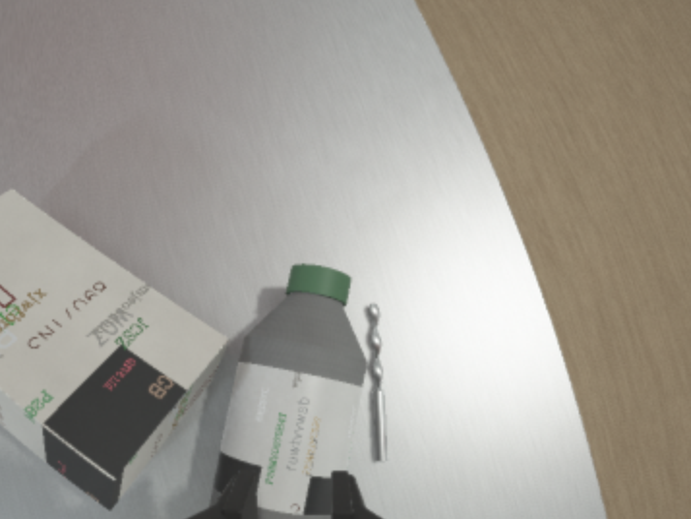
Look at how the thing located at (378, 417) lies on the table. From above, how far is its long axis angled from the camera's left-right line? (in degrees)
87
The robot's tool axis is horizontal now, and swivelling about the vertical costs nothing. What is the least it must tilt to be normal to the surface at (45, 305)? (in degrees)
52
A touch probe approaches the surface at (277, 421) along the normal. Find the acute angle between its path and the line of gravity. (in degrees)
12
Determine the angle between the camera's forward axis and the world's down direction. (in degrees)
16
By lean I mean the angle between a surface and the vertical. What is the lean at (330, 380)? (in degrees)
65
